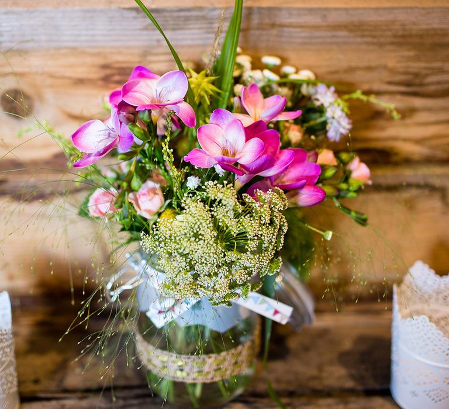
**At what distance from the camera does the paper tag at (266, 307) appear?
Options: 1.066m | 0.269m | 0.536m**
0.536m

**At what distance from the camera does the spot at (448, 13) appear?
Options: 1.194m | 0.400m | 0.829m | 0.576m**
0.576m

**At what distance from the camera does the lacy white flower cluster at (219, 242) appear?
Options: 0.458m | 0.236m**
0.458m

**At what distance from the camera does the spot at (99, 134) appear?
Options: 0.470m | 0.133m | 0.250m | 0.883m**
0.470m

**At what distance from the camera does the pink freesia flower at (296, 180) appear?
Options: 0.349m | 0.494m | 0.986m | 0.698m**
0.494m

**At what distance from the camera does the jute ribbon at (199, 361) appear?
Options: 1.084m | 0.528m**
0.528m

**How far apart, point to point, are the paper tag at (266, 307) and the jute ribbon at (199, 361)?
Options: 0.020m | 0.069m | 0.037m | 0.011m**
0.069m

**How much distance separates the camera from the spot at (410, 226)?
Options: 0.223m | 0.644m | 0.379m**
0.644m

